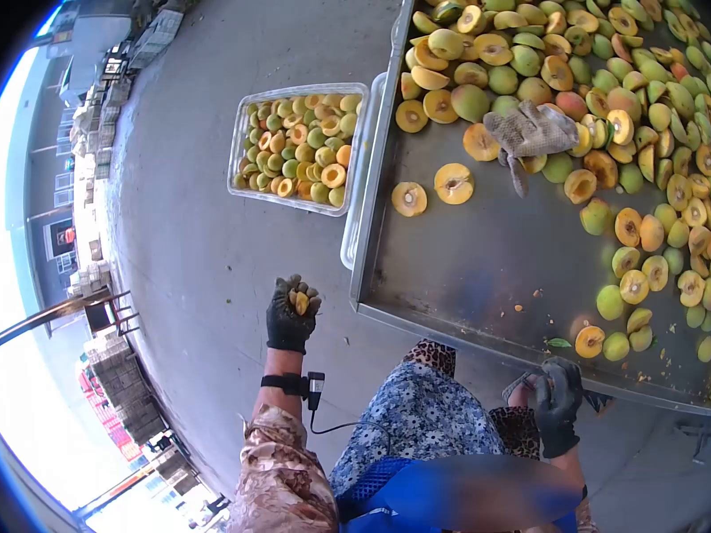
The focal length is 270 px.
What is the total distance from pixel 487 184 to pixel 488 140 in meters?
0.079

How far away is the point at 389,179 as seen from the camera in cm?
48.3

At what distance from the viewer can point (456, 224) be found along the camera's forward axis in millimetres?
449

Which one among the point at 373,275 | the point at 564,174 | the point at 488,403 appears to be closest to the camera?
the point at 564,174

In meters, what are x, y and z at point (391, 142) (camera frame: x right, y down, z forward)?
(0.063, -0.226, 0.457)

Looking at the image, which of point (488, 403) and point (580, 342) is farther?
point (488, 403)

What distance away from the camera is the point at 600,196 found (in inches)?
11.80

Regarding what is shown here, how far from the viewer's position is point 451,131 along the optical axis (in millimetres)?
425

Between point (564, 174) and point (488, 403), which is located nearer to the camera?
point (564, 174)

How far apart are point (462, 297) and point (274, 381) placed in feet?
1.172

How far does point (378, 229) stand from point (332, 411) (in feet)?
3.577

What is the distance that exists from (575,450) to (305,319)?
1.731ft

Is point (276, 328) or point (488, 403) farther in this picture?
point (488, 403)

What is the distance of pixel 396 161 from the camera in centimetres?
47.1

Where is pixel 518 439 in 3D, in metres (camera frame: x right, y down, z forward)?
(0.445, 0.484, 0.543)

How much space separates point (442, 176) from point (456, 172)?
2.5 cm

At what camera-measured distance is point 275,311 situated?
46.0 cm

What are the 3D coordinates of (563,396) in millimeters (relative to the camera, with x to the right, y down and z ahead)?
(291, 183, 269)

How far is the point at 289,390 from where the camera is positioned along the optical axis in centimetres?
38.8

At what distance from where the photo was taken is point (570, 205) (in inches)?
13.51

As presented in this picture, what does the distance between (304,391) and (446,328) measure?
0.276 m

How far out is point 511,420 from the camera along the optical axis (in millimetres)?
629

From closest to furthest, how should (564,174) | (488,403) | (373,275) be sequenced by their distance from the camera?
(564,174) → (373,275) → (488,403)
